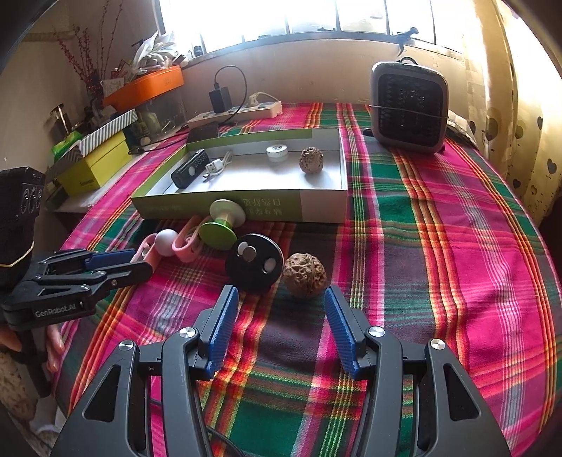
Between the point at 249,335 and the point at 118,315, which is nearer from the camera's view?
the point at 249,335

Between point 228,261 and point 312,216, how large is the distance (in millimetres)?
80

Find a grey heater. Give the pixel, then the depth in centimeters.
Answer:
(409, 107), 21.5 centimeters

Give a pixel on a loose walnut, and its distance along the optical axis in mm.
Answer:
(305, 275), 130 mm

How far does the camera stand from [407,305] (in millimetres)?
123

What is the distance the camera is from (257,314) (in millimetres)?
139

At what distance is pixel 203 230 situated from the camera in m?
0.167

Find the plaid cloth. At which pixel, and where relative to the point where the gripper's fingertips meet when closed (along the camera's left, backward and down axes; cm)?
(439, 246), offset (-13.6, -1.9, -2.7)

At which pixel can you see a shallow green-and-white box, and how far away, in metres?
[316,207], 0.175 metres

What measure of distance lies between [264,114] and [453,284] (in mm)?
477

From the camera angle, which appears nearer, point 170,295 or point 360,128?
point 170,295

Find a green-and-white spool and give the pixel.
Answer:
(223, 225)

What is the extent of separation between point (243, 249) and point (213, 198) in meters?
0.066

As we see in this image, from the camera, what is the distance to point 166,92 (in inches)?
18.79

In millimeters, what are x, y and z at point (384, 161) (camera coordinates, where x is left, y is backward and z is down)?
(-138, -248, -97)

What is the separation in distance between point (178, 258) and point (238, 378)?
0.400 feet

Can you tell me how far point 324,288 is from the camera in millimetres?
145

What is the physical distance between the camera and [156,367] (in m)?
0.061

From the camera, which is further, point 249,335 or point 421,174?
point 421,174

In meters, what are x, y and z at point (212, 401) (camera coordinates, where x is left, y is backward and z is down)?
(0.041, -0.098, 0.101)

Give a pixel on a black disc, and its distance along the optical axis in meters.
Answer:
(255,262), 0.147 meters

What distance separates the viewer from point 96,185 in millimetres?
381

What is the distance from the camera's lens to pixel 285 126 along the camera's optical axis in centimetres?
38.4
